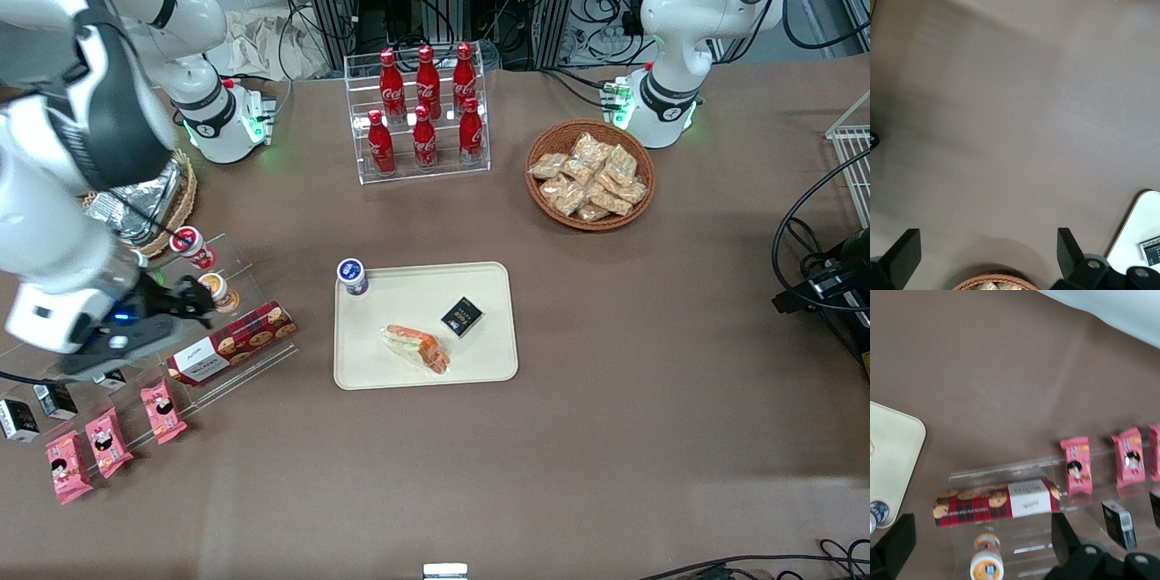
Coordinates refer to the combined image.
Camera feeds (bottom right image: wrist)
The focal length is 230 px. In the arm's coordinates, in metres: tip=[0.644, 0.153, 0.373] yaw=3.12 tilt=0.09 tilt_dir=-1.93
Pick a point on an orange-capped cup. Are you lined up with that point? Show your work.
Orange-capped cup: at (986, 565)
Going straight down, the gripper lands at: (992, 450)
Gap right in the picture: about -0.012 m
Gap up in the picture: about -0.168 m
Picture right, in the arm's axes = (cos(yaw), sin(yaw)) = (cos(3.12), sin(3.12)) = (-1.000, 0.022)
Picture up, in the arm's axes = (-sin(yaw), cos(yaw)) = (-0.022, -1.000)
Move = gap right * picture right + gap up * picture up = -0.012 * (-1.000, 0.022) + (-0.168) * (-0.022, -1.000) = (0.016, 0.168) m
Target = tip + move = (0.644, 0.153) + (0.016, 0.168) = (0.660, 0.321) m
Distance to move = sqrt(0.016^2 + 0.168^2) = 0.169 m
Lined up (within 0.02 m)? 0.169 >= 0.02, so no
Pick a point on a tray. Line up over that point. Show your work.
Tray: at (895, 466)
Going straight down, the gripper lands at: (992, 450)
Gap right in the picture: about -0.222 m
Gap up in the picture: about -0.030 m
Picture right, in the arm's axes = (cos(yaw), sin(yaw)) = (cos(3.12), sin(3.12)) = (-1.000, 0.022)
Picture up, in the arm's axes = (-sin(yaw), cos(yaw)) = (-0.022, -1.000)
Move = gap right * picture right + gap up * picture up = -0.222 * (-1.000, 0.022) + (-0.030) * (-0.022, -1.000) = (0.223, 0.025) m
Target = tip + move = (0.644, 0.153) + (0.223, 0.025) = (0.867, 0.178) m
Distance to move = sqrt(0.223^2 + 0.025^2) = 0.224 m
Lined up already (within 0.02 m)? 0.224 >= 0.02, so no
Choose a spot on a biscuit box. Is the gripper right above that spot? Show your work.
Biscuit box: at (994, 501)
Going straight down, the gripper lands at: (992, 450)
Gap right in the picture: about 0.003 m
Gap up in the picture: about -0.082 m
Picture right, in the arm's axes = (cos(yaw), sin(yaw)) = (cos(3.12), sin(3.12)) = (-1.000, 0.022)
Picture up, in the arm's axes = (-sin(yaw), cos(yaw)) = (-0.022, -1.000)
Move = gap right * picture right + gap up * picture up = 0.003 * (-1.000, 0.022) + (-0.082) * (-0.022, -1.000) = (-0.001, 0.082) m
Target = tip + move = (0.644, 0.153) + (-0.001, 0.082) = (0.643, 0.235) m
Distance to move = sqrt((-0.001)^2 + 0.082^2) = 0.082 m
Lined up (within 0.02 m)? 0.082 >= 0.02, so no
